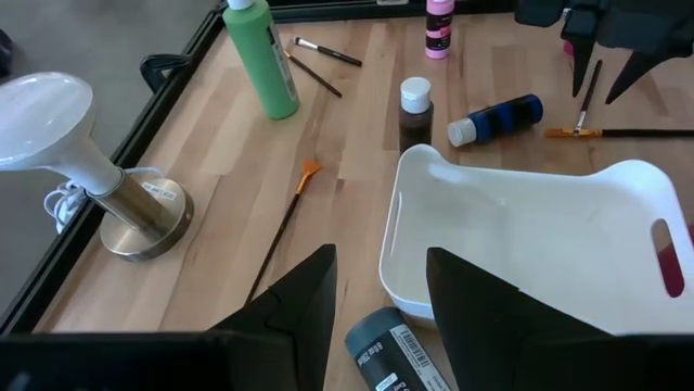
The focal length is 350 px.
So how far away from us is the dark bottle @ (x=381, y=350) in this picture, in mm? 244 millimeters
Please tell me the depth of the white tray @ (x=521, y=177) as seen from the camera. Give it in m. 0.298 meters
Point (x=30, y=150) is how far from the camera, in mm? 244 millimeters
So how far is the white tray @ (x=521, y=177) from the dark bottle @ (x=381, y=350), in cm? 18.3 centimeters
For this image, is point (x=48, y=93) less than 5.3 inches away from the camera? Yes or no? No
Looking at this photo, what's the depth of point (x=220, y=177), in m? 0.420 meters
